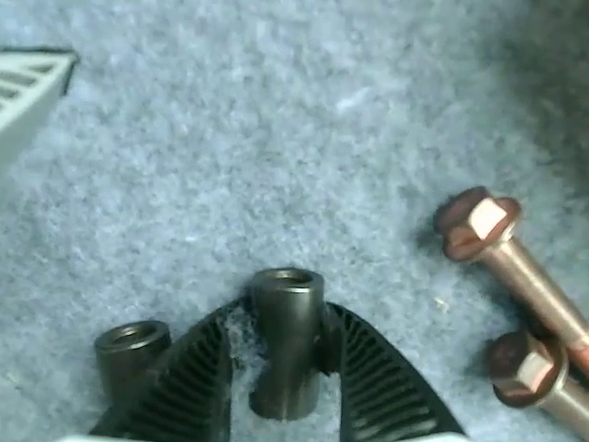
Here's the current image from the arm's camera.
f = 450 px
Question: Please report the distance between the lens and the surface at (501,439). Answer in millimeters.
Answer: 123 millimeters.

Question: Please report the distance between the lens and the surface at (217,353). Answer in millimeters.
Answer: 101 millimeters.

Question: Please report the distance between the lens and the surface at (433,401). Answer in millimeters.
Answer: 84 millimeters.

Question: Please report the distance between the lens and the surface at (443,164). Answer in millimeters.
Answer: 111 millimeters.

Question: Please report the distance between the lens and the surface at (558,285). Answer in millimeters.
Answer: 115 millimeters.

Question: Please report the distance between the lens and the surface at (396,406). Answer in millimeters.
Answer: 85 millimeters.

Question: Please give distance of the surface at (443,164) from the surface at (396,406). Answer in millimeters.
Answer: 59 millimeters.

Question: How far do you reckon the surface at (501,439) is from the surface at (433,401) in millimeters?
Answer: 57 millimeters.

